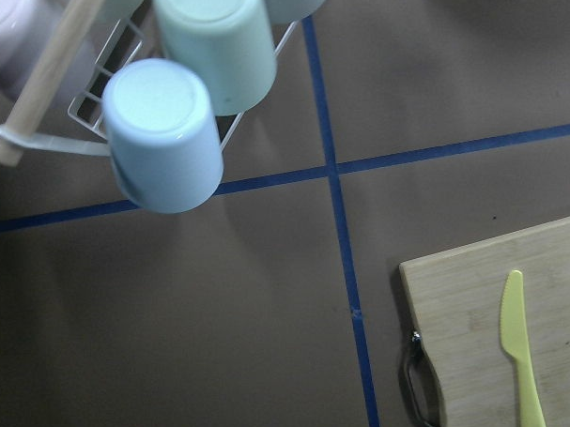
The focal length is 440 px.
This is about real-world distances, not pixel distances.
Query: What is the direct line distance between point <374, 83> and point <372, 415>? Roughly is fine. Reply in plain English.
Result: They're about 30 centimetres apart.
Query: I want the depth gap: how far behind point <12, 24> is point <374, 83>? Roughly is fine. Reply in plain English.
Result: Around 14 centimetres deeper.
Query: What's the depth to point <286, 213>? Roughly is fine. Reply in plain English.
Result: Depth: 39 centimetres.
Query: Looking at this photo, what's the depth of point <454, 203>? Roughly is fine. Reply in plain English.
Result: Around 39 centimetres.
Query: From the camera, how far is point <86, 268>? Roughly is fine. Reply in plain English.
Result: It's 40 centimetres away.
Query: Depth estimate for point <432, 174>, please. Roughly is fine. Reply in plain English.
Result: I'd say 39 centimetres.
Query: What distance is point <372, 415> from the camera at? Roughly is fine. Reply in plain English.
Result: It's 41 centimetres away.
